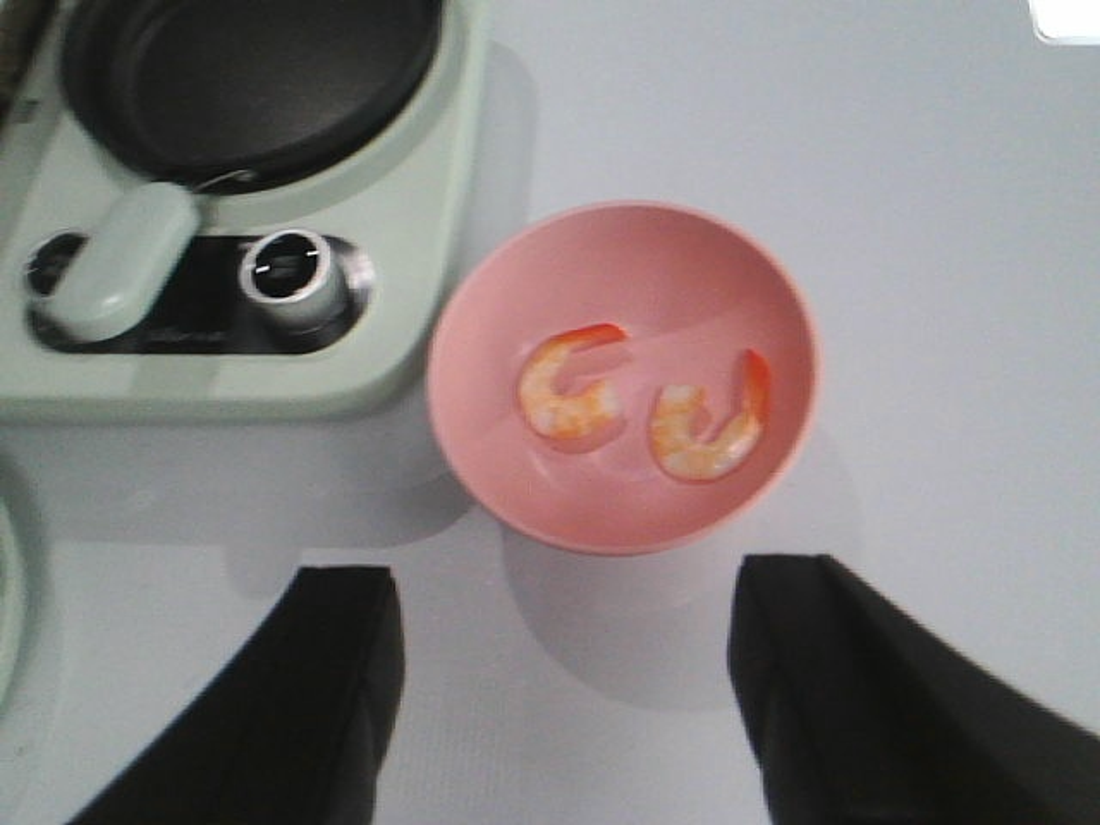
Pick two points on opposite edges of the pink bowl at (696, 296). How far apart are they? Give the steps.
Physical size ≈ 12.7 cm
Opposite edges: (497, 251), (748, 502)
Size in pixels = √((748 - 497)² + (502 - 251)²) = 355 px
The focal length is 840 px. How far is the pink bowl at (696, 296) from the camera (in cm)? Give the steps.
Depth = focal length · physical size / size in pixels = 840 · 12.7 / 355 = 30.1 cm
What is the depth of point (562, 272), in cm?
32.5
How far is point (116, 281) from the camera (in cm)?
27.9
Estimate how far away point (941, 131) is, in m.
0.382
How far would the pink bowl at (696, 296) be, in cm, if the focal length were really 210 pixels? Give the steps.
Depth = focal length · physical size / size in pixels = 210 · 12.7 / 355 = 7.5 cm
